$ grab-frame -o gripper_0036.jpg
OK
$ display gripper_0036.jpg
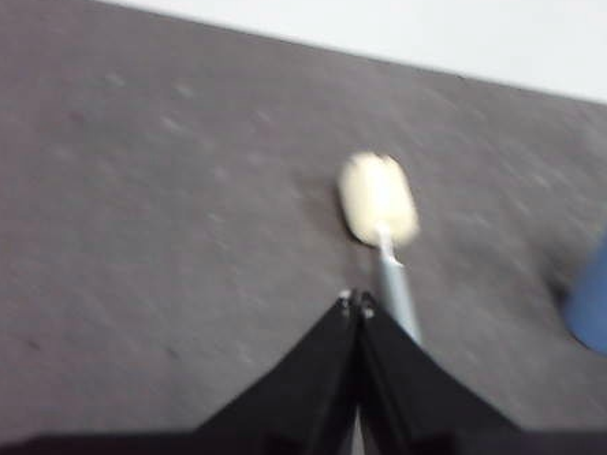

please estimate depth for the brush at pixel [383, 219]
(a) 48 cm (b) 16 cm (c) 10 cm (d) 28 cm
a
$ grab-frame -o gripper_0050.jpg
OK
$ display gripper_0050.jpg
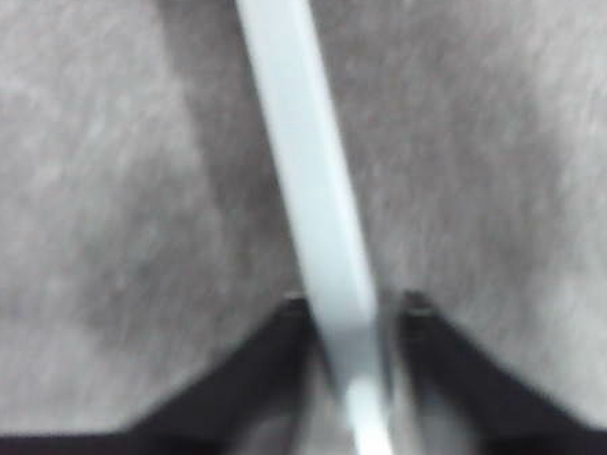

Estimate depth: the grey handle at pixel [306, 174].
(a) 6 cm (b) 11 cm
b
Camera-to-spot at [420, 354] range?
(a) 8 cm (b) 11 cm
b
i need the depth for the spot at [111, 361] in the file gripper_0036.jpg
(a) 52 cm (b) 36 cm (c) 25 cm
b
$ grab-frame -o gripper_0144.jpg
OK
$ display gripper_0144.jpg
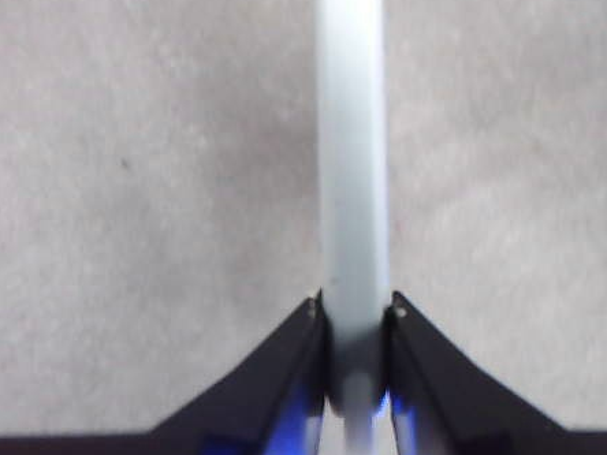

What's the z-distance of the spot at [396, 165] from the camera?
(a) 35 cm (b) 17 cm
a
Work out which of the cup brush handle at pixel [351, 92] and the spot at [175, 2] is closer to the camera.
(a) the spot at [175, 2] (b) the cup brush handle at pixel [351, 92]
b
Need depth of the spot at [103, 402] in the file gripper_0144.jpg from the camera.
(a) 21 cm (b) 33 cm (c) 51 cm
b
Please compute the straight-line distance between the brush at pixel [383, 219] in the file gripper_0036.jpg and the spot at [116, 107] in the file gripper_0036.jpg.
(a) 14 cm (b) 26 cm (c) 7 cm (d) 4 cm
b
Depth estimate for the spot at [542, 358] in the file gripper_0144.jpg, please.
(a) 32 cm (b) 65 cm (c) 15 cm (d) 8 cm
a
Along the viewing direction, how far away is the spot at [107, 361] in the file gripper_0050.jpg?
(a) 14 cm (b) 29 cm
a
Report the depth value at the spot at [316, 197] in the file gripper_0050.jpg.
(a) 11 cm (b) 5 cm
a
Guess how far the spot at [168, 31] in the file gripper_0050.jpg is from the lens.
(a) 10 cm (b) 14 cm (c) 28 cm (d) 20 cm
b
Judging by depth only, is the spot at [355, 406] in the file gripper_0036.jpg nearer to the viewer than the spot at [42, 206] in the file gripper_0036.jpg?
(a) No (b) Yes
b
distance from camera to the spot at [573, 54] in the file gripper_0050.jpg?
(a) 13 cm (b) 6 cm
a
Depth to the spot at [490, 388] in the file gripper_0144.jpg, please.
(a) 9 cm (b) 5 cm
a
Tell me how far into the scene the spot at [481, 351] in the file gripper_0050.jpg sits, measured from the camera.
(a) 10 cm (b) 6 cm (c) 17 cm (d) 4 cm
a
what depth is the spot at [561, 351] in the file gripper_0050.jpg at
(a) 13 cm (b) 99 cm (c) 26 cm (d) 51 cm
a
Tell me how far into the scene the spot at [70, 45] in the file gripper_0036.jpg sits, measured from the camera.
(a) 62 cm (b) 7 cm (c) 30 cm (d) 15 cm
a
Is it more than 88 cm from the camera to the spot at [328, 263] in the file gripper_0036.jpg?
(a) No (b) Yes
a
